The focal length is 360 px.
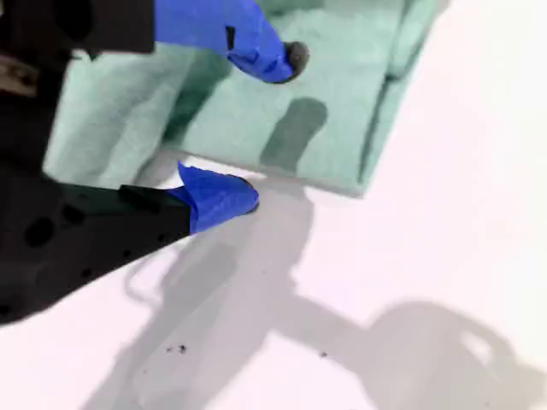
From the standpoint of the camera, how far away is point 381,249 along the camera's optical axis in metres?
0.141

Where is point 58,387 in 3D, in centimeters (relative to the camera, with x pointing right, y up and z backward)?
(-13.1, -11.7, -21.2)

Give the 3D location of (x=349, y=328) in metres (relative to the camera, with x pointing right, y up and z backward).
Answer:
(0.022, -0.056, -0.143)

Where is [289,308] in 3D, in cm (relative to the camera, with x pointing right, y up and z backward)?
(-0.1, -5.2, -15.6)

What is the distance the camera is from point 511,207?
123 millimetres

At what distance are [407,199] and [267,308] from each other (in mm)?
78

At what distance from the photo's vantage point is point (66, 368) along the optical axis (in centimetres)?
21.1

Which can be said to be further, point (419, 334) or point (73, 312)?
point (73, 312)

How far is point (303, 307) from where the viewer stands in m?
0.153

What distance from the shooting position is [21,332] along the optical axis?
0.233m

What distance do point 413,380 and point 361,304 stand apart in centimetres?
3.1

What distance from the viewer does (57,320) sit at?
220 millimetres

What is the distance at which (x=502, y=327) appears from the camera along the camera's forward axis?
4.75 inches

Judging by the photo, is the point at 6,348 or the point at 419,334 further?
the point at 6,348

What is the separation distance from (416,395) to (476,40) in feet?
0.455

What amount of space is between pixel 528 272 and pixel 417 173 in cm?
4.9

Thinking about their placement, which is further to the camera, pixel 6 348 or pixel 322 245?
pixel 6 348

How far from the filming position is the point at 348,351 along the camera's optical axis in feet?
0.467

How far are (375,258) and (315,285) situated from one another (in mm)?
28

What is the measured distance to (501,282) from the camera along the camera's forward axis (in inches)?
4.81

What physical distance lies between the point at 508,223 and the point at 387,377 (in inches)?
2.88
